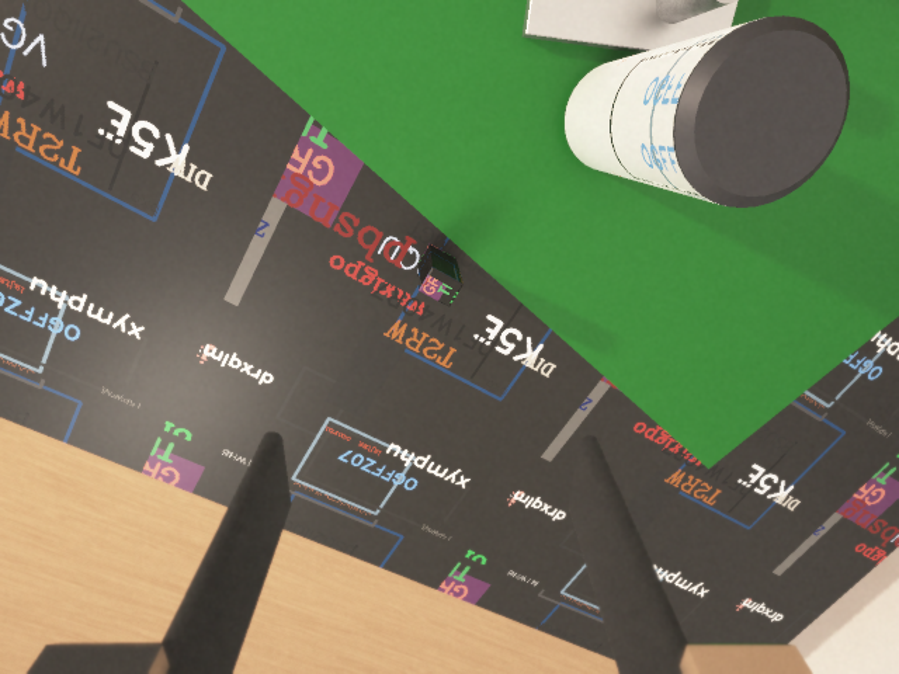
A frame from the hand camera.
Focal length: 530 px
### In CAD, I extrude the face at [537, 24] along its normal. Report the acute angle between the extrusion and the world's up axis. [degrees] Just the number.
0

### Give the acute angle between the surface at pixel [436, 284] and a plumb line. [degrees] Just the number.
90

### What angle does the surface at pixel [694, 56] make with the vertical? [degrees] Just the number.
1

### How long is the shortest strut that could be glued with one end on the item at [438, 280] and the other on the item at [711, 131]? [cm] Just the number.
8.4

